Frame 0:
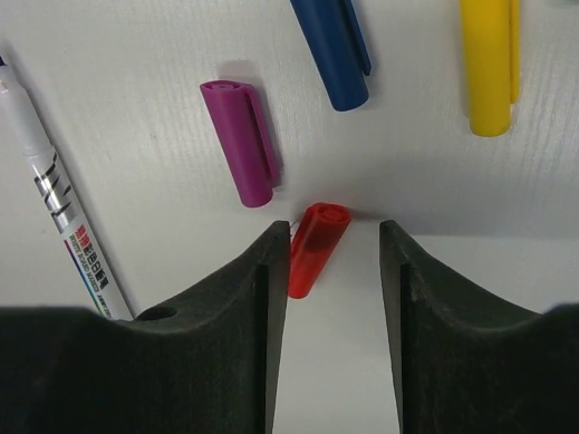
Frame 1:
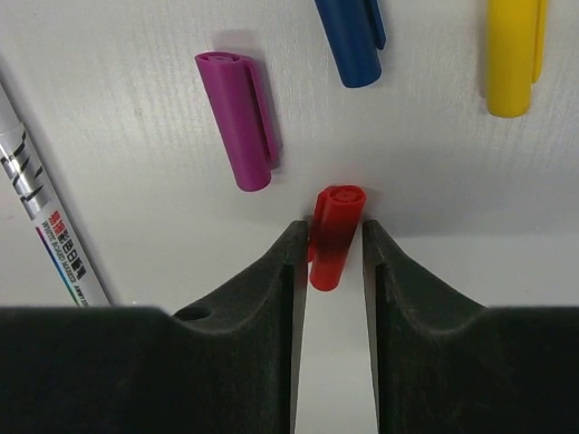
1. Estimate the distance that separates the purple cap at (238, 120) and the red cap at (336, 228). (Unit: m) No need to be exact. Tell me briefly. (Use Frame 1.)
0.05 m or so.
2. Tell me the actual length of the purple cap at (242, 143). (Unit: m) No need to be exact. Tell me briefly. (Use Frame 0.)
Maybe 0.04 m.
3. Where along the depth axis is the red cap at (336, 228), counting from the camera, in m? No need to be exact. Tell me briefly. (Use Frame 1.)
0.14 m, roughly.
